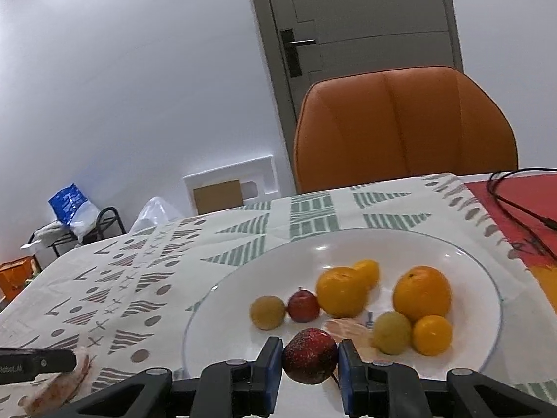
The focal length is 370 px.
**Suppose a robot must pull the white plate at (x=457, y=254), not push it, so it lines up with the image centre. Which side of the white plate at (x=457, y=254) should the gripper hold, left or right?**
Left

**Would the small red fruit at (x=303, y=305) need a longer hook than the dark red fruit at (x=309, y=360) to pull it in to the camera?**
Yes

